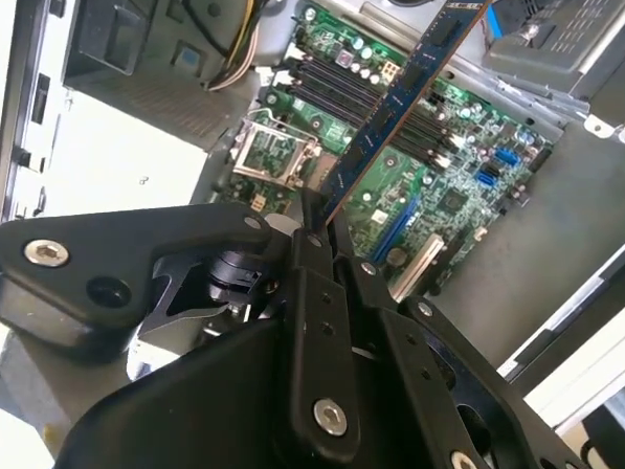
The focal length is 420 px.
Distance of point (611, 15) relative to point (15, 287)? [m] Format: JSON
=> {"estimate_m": 0.271}
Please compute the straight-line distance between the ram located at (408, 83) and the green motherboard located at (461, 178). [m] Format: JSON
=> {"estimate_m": 0.266}
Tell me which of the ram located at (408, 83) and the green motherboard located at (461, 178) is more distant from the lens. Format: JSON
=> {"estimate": "green motherboard"}
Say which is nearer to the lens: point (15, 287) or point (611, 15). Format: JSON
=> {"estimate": "point (15, 287)"}
